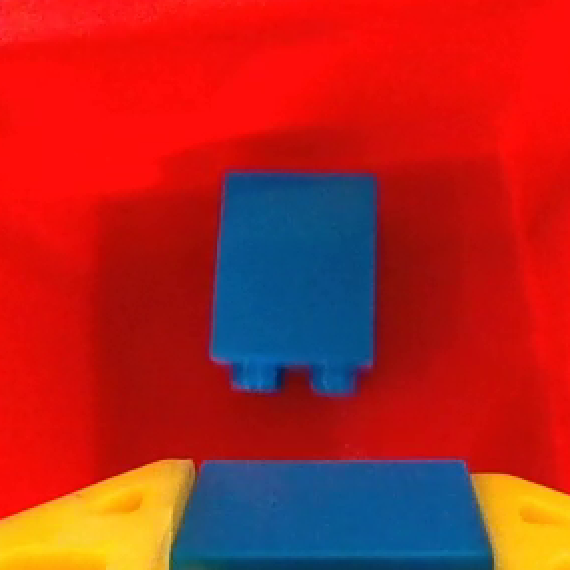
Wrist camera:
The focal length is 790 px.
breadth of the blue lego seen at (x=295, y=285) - 3.1 cm
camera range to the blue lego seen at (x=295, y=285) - 15.4 cm
